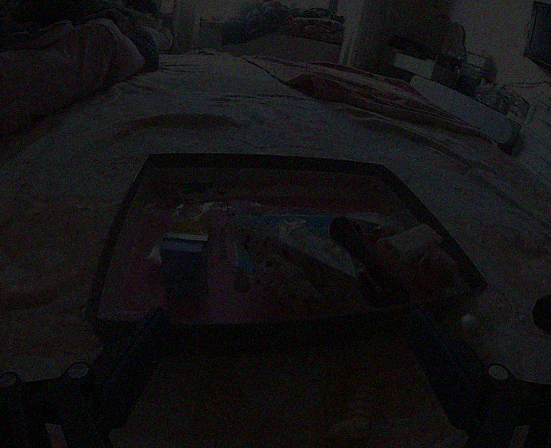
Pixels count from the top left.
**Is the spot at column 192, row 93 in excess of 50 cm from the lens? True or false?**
true

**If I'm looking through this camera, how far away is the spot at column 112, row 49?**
62.5 cm from the camera.

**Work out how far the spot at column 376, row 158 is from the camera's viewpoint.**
It's roughly 49.6 cm from the lens.

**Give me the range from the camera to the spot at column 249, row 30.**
226.8 cm or so.

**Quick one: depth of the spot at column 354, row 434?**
Its depth is about 11.8 cm.

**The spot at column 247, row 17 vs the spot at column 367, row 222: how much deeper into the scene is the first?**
The gap is 199.0 cm.

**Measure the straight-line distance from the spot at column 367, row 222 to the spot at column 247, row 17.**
They're about 280.8 cm apart.

